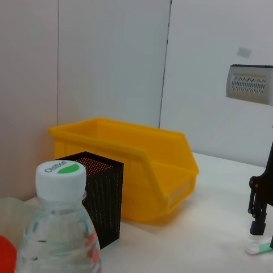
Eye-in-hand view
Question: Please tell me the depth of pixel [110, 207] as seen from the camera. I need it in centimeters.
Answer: 44.6

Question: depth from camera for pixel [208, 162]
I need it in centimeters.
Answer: 85.5

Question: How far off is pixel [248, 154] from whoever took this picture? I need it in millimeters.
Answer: 873

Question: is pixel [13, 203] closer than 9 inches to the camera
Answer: No.

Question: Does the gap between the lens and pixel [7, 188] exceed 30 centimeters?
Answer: Yes.

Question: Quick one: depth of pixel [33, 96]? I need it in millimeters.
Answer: 558

